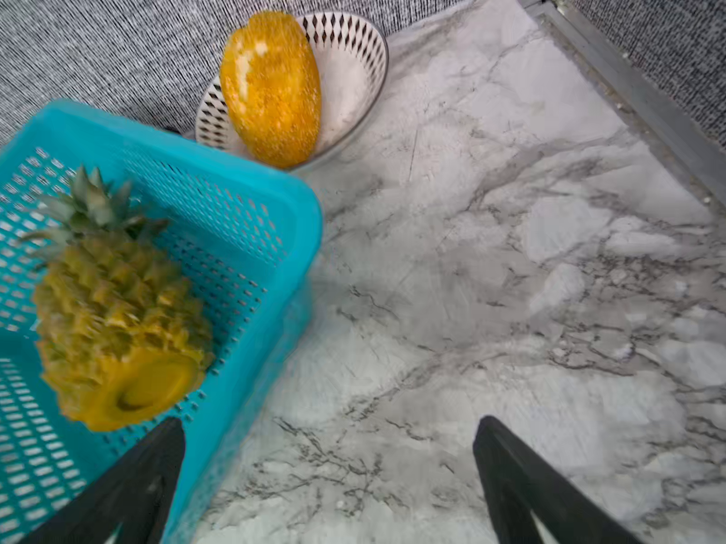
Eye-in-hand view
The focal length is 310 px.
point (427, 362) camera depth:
20.9 centimetres
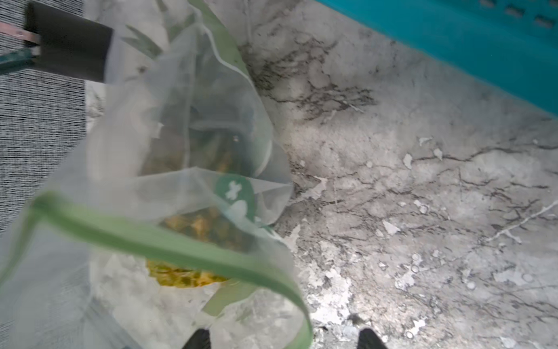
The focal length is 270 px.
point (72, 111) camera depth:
55.2 centimetres
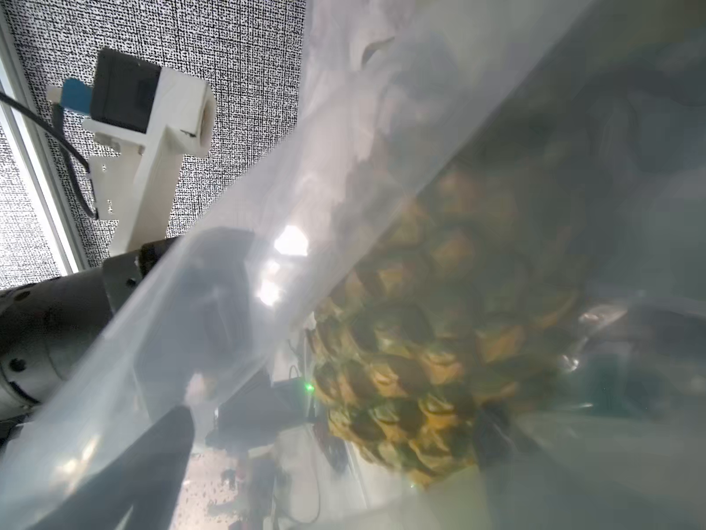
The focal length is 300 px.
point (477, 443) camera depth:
8.2 centimetres
